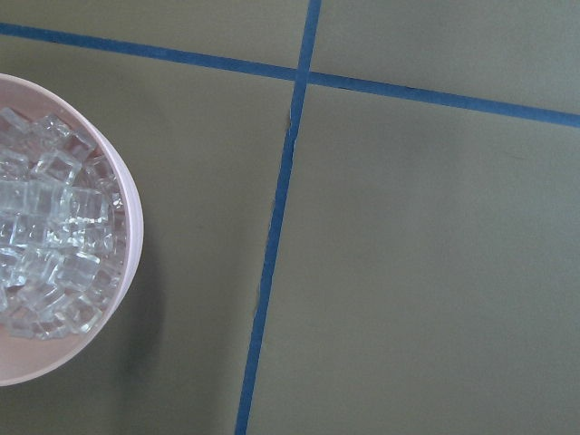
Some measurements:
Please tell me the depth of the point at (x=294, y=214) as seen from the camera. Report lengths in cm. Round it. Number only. 35
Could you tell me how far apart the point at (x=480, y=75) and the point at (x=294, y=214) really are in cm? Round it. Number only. 19
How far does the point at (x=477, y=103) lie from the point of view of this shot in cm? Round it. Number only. 35
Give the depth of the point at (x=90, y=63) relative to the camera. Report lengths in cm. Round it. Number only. 35
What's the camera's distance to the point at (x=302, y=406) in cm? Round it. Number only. 36
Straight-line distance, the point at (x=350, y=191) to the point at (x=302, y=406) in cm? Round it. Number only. 19
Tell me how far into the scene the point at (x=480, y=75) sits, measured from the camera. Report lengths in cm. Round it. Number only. 34
